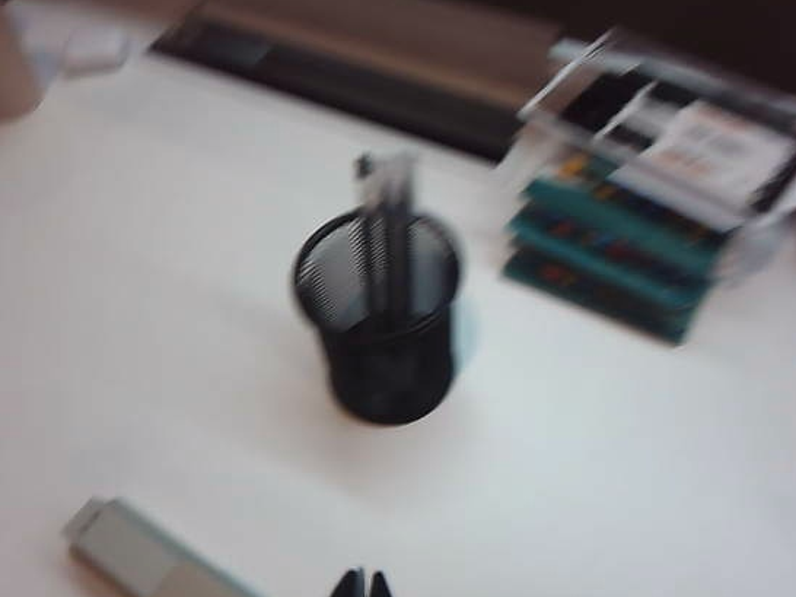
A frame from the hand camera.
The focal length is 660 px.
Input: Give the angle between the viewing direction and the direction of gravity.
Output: Around 36 degrees.
